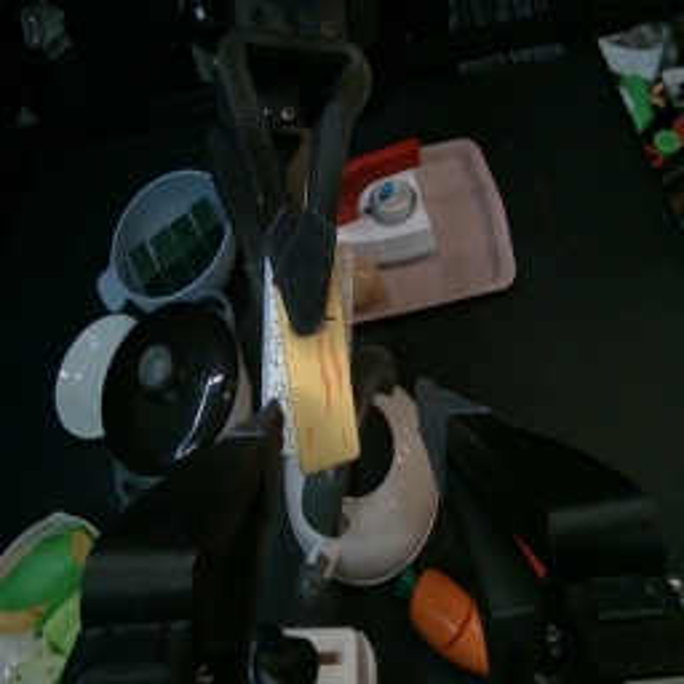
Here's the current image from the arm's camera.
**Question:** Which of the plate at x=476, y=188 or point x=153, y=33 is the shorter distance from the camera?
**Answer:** Closer: the plate at x=476, y=188

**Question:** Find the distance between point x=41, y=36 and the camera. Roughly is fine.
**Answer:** Its depth is about 24 inches.

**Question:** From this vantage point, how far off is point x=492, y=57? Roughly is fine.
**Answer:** It's roughly 20 inches from the lens.

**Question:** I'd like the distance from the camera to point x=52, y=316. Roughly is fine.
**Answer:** 18 inches from the camera.

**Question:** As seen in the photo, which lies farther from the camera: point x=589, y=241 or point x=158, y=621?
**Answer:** Point x=589, y=241 is farther.

